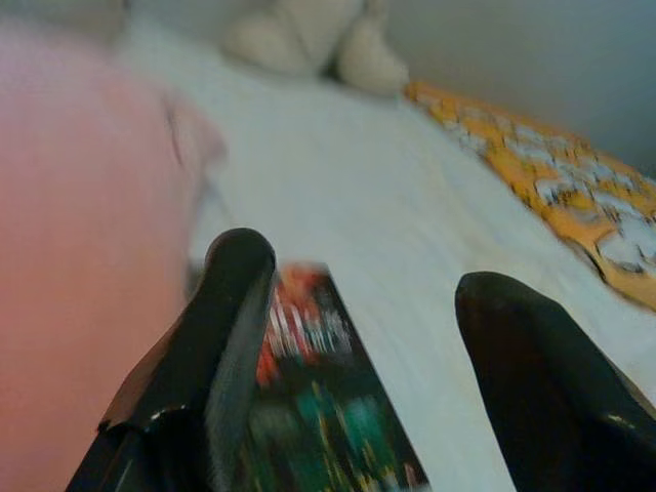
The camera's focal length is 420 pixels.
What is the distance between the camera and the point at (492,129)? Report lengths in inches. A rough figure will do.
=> Roughly 46in from the viewpoint.
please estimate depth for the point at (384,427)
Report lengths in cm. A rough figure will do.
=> That's 27cm.
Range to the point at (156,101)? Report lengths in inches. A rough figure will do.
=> I'd say 12in.
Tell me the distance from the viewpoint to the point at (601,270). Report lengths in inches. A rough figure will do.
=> The depth is 24in.
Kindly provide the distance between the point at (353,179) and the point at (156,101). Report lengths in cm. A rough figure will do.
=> roughly 36cm
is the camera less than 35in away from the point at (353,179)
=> Yes
